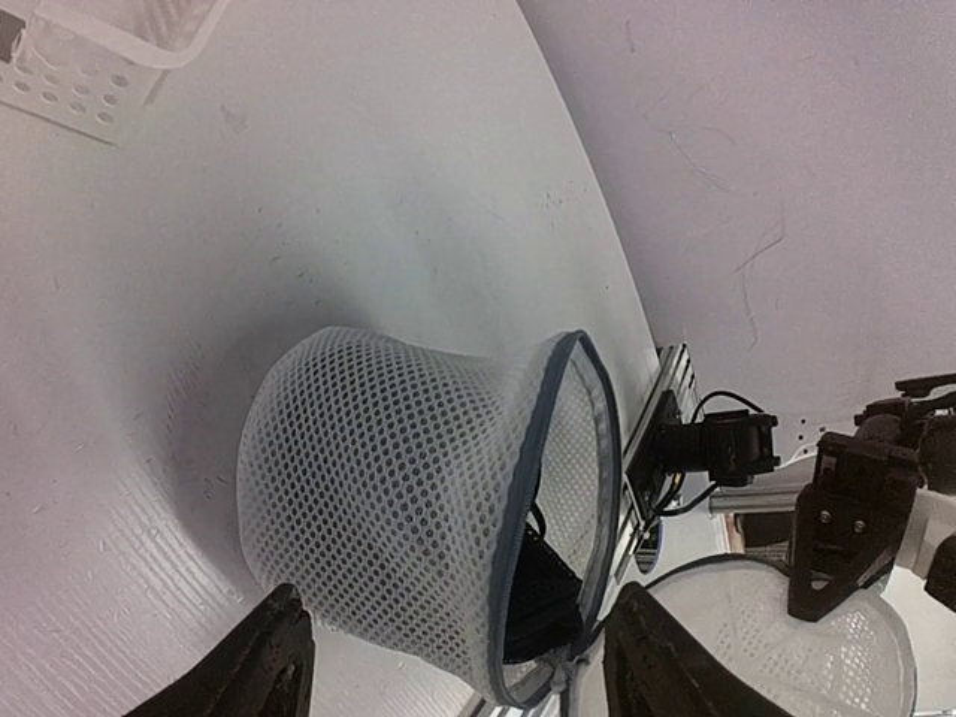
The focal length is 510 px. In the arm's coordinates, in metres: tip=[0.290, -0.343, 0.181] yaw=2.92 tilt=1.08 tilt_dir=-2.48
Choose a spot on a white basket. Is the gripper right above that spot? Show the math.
White basket: at (91, 63)
Where the gripper would land: (178, 537)
Offset right in the image ≈ -0.097 m
Offset up in the image ≈ 0.166 m
Image right, in the arm's axes = (cos(yaw), sin(yaw)) = (cos(2.92), sin(2.92)) = (-0.976, 0.220)
Image up, in the arm's axes = (-sin(yaw), cos(yaw)) = (-0.220, -0.976)
Move = offset right · image right + offset up · image up = -0.097 · (-0.976, 0.220) + 0.166 · (-0.220, -0.976) = (0.058, -0.183) m
Target = tip + move = (0.290, -0.343) + (0.058, -0.183) = (0.348, -0.526) m
Distance to move = √(0.058² + (-0.183)²) = 0.192 m
Lined up (within 0.02 m)? 0.192 ≥ 0.02, so no
